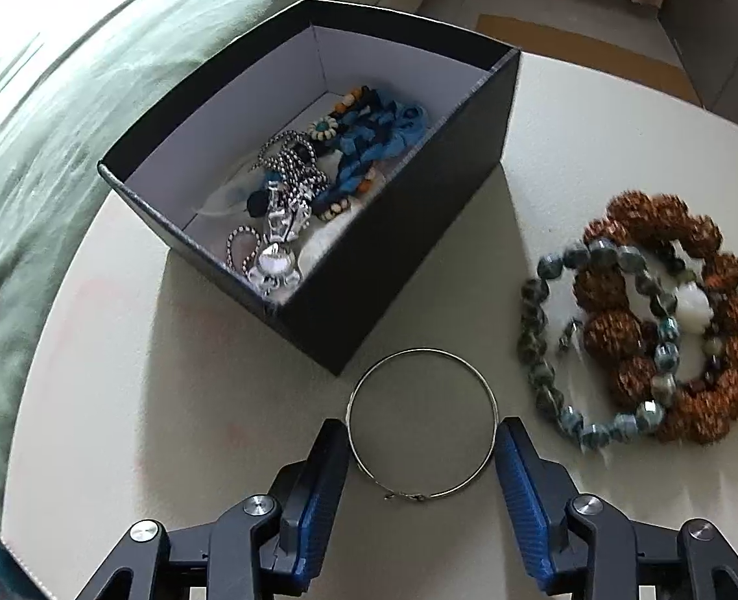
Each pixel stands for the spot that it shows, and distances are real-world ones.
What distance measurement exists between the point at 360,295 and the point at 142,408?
0.295 feet

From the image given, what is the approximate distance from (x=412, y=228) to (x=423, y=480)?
7.0 centimetres

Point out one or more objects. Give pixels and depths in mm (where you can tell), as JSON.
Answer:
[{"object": "brown seed-bead bracelet", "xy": [724, 309]}, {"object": "thin silver wire bangle", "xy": [481, 378]}, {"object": "grey-green bead bracelet", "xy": [543, 336]}, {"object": "silver chain", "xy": [283, 232]}, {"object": "black open box", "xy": [413, 244], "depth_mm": 116}, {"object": "cream table", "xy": [153, 401], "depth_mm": 124}]

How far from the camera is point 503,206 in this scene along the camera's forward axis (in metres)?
0.14

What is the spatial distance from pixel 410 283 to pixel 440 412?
0.138ft

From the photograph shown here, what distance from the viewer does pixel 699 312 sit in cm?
10.2

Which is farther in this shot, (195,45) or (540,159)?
(195,45)

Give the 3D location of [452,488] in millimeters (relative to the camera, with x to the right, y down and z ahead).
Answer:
(22, 52, 101)

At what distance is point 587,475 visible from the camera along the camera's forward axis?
0.10 meters

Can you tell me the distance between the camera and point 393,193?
0.291 feet

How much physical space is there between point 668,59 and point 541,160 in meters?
1.29

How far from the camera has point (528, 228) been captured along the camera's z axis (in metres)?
0.13

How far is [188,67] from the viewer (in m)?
0.23

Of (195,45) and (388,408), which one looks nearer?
(388,408)

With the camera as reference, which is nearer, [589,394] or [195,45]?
[589,394]

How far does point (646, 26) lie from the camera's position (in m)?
0.91

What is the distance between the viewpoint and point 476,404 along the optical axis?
4.34 inches

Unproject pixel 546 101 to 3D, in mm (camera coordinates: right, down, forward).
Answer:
(80, -96, 160)
